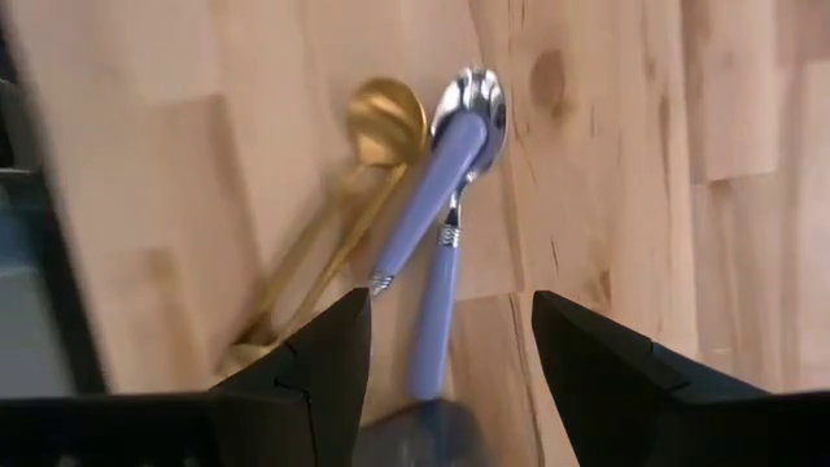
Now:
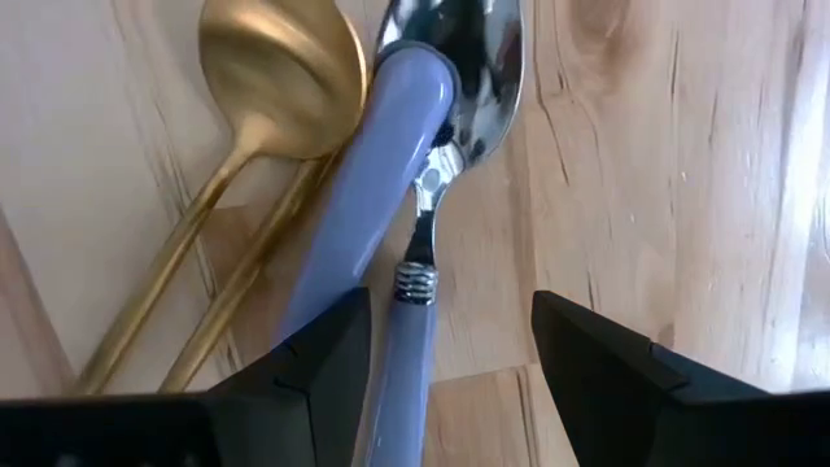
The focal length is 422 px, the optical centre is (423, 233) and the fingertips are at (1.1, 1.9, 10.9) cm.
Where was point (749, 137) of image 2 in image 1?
[643, 159]
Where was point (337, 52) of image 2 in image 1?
[413, 115]
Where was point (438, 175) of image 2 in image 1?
[466, 178]
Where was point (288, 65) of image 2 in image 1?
[390, 122]
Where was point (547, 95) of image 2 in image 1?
[521, 134]
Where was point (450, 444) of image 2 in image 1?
[468, 338]
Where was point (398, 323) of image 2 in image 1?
[439, 257]
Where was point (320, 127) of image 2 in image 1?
[403, 151]
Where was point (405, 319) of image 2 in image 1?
[442, 255]
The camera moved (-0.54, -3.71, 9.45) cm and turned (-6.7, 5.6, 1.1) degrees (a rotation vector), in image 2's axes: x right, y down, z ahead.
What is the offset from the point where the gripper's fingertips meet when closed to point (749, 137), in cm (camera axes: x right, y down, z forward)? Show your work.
Same point in image 1: (643, 159)
Lens distortion: small
Corrected for the turn = (643, 159) rotated by (6.7, -5.6, -1.1) degrees = (596, 108)
Parallax in x = 596 − 749 = -153 px
Pixels from centre = 596 − 423 = 173 px
Depth = (focal length × move right − pixels from centre × move ahead) ÷ parallax = (422 × (-0.54) − 173 × 9.45) ÷ (-153) = (-227.88 − 1634.85) ÷ (-153) = -1862.73 ÷ (-153) = 12.2 cm
Right of the camera ≈ 9.6 cm
Down from the camera ≈ -2.8 cm
Offset = (right, down, depth) − fingertips = (9.6, -2.8, 12.2) − (1.1, 1.9, 10.9) = (8.5, -4.7, 1.3) cm
Would the fingertips close on that exact spot? no
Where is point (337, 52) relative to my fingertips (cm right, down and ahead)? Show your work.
Same point in image 1: (413, 115)
Lens distortion: small
Corrected for the turn = (413, 115) rotated by (6.7, -5.6, -1.1) degrees = (367, 59)
Parallax in x = 367 − 337 = 30 px
Pixels from centre = 367 − 423 = -56 px
Depth = (focal length × move right − pixels from centre × move ahead) ÷ parallax = (422 × (-0.54) − (-56) × 9.45) ÷ 30 = (-227.88 − (-529.2)) ÷ 30 = 301.32 ÷ 30 = 10.0 cm
Right of the camera = (x − centre x) × depth ÷ focal length = (337 − 423) × 10.0 ÷ 422 = -2.0 cm
Down from the camera = (y − centre y) × depth ÷ focal length = (52 − 233) × 10.0 ÷ 422 = -4.3 cm
Offset = (right, down, depth) − fingertips = (-2.0, -4.3, 10.0) − (1.1, 1.9, 10.9) = (-3.1, -6.2, -0.9) cm
Would the fingertips close on that exact spot? no
